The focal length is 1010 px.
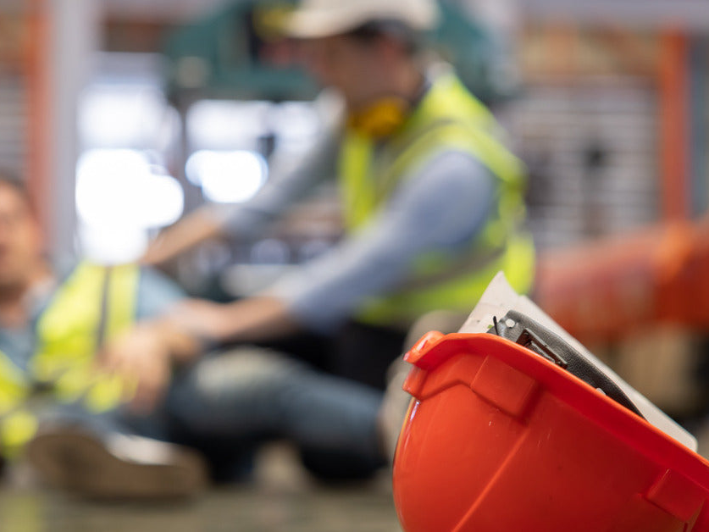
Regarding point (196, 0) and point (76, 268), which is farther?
point (196, 0)

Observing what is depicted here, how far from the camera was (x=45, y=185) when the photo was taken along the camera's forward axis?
6.62m

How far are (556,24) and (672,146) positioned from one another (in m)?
1.61

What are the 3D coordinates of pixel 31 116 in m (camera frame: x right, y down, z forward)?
(-2.55, -1.18, 7.91)

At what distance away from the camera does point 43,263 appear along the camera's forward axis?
2.61m

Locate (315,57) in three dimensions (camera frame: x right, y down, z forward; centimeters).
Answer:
(-17, -91, 438)

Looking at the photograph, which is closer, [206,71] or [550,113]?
[206,71]

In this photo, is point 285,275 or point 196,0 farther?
point 196,0

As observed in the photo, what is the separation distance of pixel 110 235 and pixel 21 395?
256 inches

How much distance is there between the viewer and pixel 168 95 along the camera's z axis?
179 inches

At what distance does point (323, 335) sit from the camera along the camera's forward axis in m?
2.52

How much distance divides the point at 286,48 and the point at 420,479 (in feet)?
13.1

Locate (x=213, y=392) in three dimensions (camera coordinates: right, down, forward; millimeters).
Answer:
(-299, 268, 2123)

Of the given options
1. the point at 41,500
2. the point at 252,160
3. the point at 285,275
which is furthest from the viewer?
the point at 252,160

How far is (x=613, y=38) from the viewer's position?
969 centimetres

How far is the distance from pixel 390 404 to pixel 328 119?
100 centimetres

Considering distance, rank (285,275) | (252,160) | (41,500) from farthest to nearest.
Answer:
(252,160) > (285,275) > (41,500)

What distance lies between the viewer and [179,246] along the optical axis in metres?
2.54

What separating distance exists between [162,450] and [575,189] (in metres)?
7.87

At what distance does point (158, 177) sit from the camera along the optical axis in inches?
345

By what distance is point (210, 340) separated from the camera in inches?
82.2

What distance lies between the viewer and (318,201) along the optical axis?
7.79m

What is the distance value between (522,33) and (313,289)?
817 centimetres
